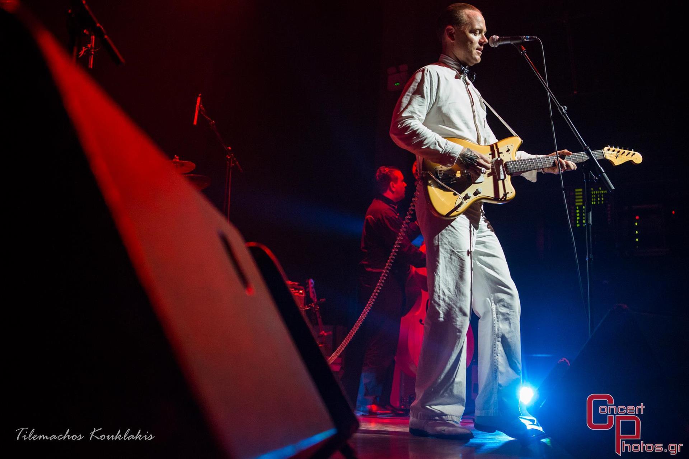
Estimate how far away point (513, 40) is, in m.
2.939
